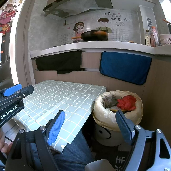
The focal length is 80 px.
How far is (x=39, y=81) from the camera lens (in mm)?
964

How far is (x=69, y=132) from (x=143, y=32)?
1093mm

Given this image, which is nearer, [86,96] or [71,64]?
[86,96]

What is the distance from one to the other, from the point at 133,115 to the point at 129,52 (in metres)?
0.421

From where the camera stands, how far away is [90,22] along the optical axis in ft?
3.103

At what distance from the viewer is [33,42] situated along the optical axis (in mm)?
848

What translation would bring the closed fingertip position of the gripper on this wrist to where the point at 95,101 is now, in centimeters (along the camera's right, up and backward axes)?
(4.1, -3.7, -27.0)

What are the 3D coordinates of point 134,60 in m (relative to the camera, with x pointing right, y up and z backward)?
(0.332, 0.177, -0.460)

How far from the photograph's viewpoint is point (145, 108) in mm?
505

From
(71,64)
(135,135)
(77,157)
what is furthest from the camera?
(71,64)

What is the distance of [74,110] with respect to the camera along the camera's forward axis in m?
0.351

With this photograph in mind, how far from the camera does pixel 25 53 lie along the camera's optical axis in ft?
2.576

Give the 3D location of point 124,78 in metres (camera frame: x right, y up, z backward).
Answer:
(0.283, 0.053, -0.533)

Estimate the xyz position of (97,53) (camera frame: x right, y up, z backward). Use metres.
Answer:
(0.085, 0.236, -0.563)

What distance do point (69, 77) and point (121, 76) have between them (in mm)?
449

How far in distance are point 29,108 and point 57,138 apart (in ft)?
0.836

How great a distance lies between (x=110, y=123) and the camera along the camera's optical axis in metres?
0.286

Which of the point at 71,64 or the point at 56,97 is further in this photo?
the point at 71,64

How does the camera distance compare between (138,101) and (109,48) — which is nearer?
(138,101)

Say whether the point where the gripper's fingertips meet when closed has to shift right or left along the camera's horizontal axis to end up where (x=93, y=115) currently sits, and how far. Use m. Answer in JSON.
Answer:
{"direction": "right", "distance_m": 0.028}

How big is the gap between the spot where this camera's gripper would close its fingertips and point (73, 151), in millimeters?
176

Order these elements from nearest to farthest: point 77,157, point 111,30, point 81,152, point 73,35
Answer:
point 77,157, point 81,152, point 111,30, point 73,35

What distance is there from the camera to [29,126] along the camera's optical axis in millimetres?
233

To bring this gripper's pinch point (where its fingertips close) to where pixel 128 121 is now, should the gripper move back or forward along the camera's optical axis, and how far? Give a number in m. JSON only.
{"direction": "back", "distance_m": 0.048}

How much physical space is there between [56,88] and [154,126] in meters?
0.718

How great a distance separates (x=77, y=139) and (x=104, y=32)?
2.863 ft

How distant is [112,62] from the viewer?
20.96 inches
